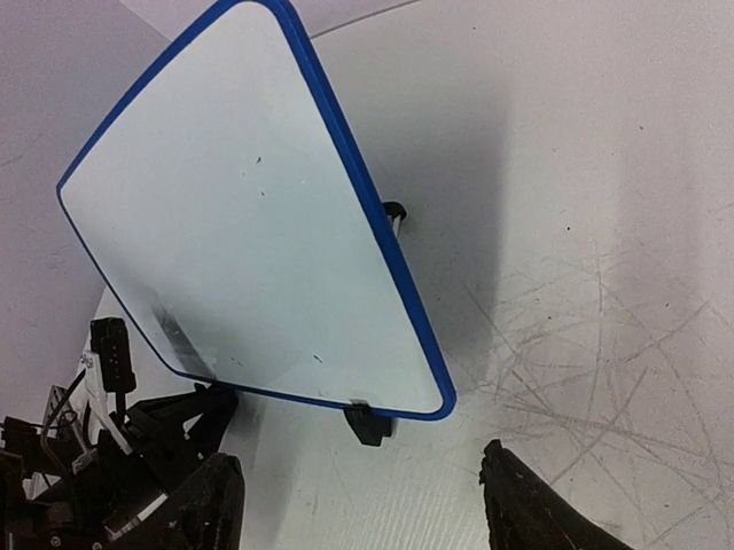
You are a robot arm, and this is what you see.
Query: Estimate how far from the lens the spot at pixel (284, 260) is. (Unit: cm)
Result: Close to 16.3 centimetres.
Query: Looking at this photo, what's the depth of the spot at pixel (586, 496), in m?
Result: 0.154 metres from the camera.
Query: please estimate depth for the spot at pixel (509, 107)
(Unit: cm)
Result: Close to 27.6 centimetres.
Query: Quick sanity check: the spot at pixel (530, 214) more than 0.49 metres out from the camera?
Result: no
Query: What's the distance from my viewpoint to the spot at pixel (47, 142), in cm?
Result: Roughly 54.4 centimetres from the viewpoint.
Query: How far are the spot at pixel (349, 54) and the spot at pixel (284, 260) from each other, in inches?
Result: approx 15.8 inches
